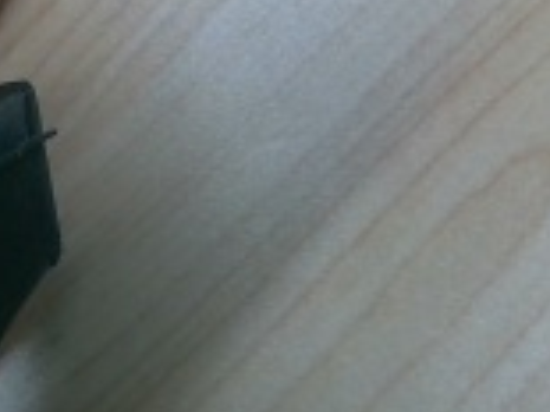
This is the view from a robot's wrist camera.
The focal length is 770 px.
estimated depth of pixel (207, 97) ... 105 mm.
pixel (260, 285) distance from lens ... 97 mm.
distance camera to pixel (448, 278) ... 95 mm.
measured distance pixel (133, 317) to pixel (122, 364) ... 5 mm.
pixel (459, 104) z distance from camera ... 100 mm.
